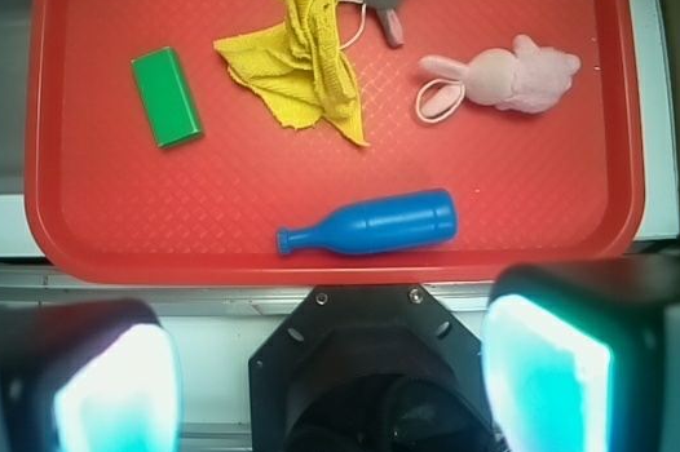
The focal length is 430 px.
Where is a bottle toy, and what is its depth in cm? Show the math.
Location: (374, 224)
Edge pixels: (277, 244), (455, 213)
Apparent size = sqrt((455 - 277)^2 + (244 - 213)^2) = 181 px
Physical size ≈ 10.8 cm
Distance from the camera = focal length * physical size / apparent size = 430 * 10.8 / 181 = 25.7 cm
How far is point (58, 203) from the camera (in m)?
0.272
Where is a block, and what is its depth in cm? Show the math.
Location: (167, 98)
Edge pixels: (151, 53), (181, 143)
Apparent size = sqrt((181 - 151)^2 + (143 - 53)^2) = 95 px
Physical size ≈ 6.2 cm
Distance from the camera = focal length * physical size / apparent size = 430 * 6.2 / 95 = 28.1 cm
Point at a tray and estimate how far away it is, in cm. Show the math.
Location: (73, 248)
Edge pixels: (30, 72), (634, 72)
Apparent size = 634 - 30 = 604 px
Physical size ≈ 39.8 cm
Distance from the camera = focal length * physical size / apparent size = 430 * 39.8 / 604 = 28.3 cm
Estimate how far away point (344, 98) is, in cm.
24.3
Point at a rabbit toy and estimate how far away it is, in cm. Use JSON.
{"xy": [511, 79], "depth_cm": 24.8}
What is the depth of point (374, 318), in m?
0.248
